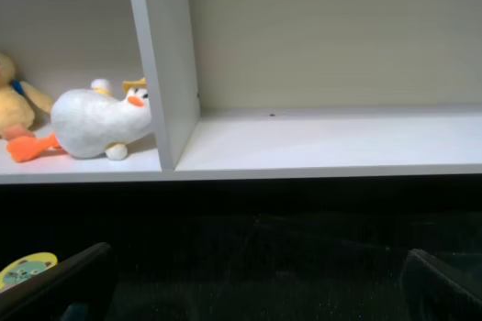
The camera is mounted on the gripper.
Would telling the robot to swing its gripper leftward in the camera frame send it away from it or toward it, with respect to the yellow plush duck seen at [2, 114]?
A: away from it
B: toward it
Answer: B
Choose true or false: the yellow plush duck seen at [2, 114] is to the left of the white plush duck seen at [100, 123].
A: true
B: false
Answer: A
